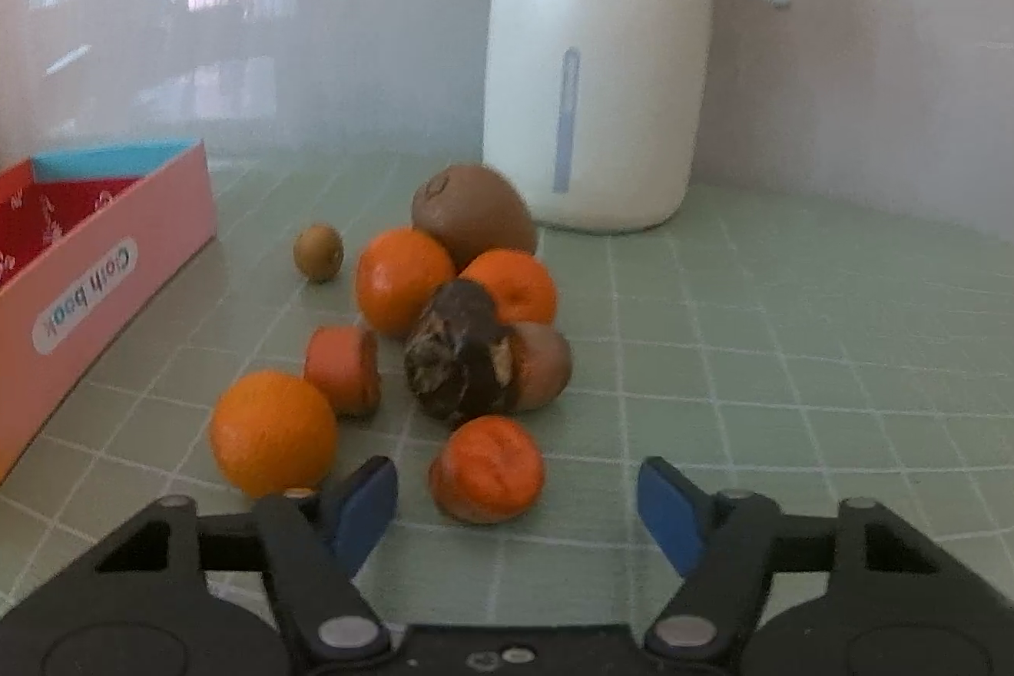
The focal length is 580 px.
Prompt: On the image's horizontal axis, does the white thermos jug fall left or right of the small brown fruit at x=318, y=253?
A. right B. left
Response: A

Prompt: vertically in the picture, does the wrinkled orange fruit at x=488, y=478 go down or up to reach the white thermos jug?
A. up B. down
Response: A

Prompt: Is the small brown fruit at x=318, y=253 sitting left or right of the wrinkled orange fruit at x=488, y=478 in the photo?
A. left B. right
Response: A

Prompt: I'm curious, is the wrinkled orange fruit at x=488, y=478 wider than 0.019 m?
A. No B. Yes
Response: B

Prompt: Within the camera frame, is the wrinkled orange fruit at x=488, y=478 situated up or down from the dark shrivelled fruit at x=459, y=361?
A. up B. down
Response: B

Prompt: If the white thermos jug stays put, does the dark shrivelled fruit at x=459, y=361 need a nudge closer to the camera or farther from the camera to meet it?
A. farther B. closer
Response: A

Prompt: To get to the kiwi in this view, which way must the small brown fruit at x=318, y=253 slide, left or right?
A. right B. left
Response: A

Prompt: From the camera's point of view, does the wrinkled orange fruit at x=488, y=478 need to move closer or farther to get to the kiwi?
A. farther B. closer
Response: A

